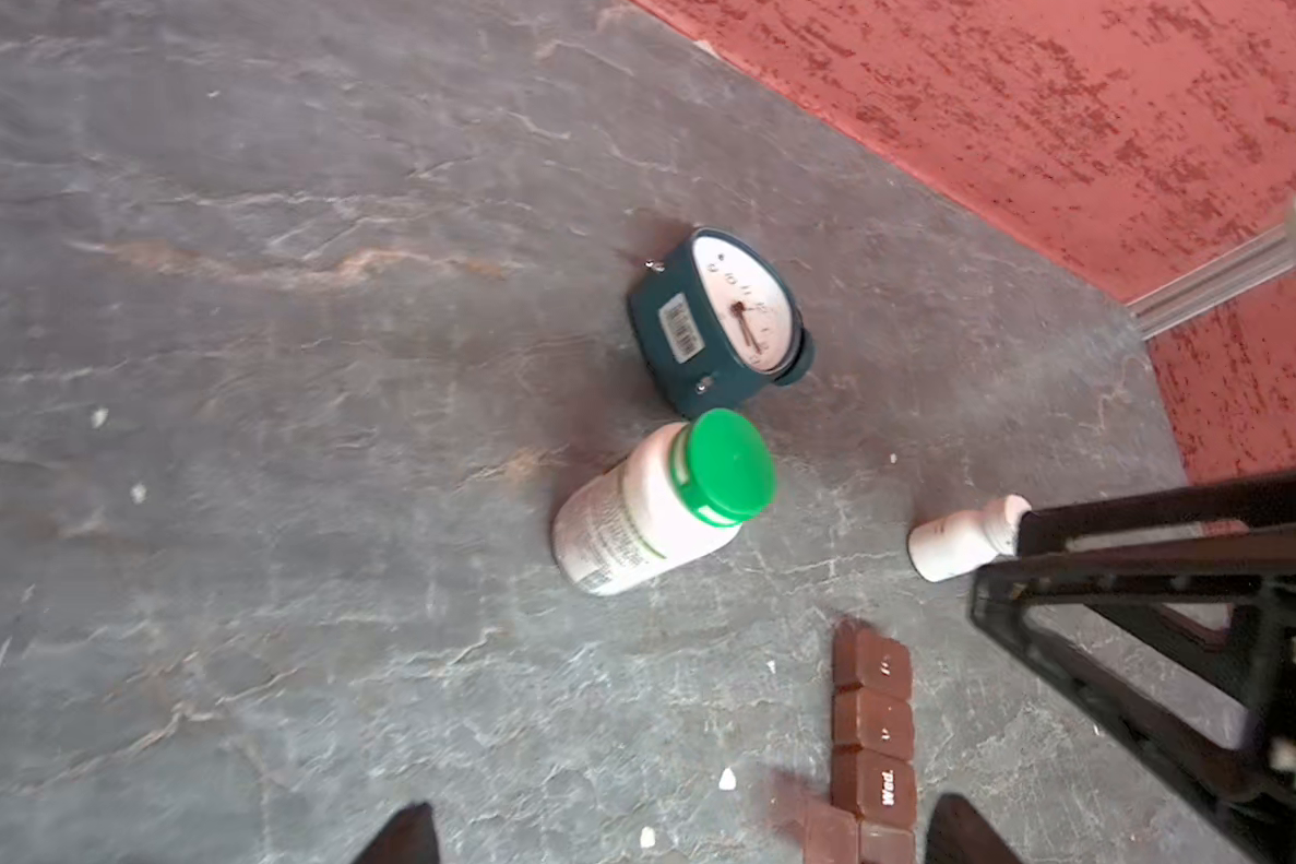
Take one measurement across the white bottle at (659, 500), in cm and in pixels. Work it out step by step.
Actual size: about 4.5 cm
Edge pixels: (632, 453), (693, 559)
Size in pixels = sqrt((693 - 632)^2 + (559 - 453)^2) = 122 px
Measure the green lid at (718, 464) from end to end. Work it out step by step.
Actual size: about 3.9 cm
Edge pixels: (696, 419), (746, 518)
Size in pixels = sqrt((746 - 696)^2 + (518 - 419)^2) = 111 px
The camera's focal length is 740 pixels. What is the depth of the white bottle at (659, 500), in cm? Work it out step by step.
Depth = focal length * actual size / size in pixels = 740 * 4.5 / 122 = 27.3 cm
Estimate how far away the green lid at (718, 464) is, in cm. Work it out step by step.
Depth = focal length * actual size / size in pixels = 740 * 3.9 / 111 = 26.0 cm
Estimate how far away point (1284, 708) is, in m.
0.147
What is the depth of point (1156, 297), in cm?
86.5
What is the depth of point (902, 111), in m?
0.642
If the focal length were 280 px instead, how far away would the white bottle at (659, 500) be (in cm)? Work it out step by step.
Depth = focal length * actual size / size in pixels = 280 * 4.5 / 122 = 10.3 cm
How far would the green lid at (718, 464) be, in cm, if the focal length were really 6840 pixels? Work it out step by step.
Depth = focal length * actual size / size in pixels = 6840 * 3.9 / 111 = 240.3 cm
